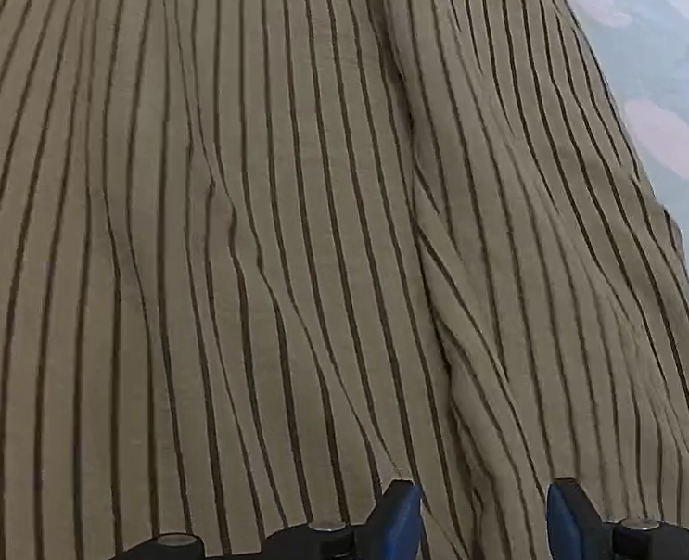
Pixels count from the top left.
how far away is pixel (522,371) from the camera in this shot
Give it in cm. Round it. 25 cm.
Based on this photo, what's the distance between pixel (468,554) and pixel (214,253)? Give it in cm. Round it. 13 cm.
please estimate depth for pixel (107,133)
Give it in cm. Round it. 23 cm.
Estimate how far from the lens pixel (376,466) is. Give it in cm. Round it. 21 cm.
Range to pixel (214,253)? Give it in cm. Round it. 23 cm.
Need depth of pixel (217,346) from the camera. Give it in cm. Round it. 21 cm.
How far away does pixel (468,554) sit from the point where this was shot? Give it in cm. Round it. 22 cm.
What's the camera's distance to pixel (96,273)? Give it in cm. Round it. 21 cm.
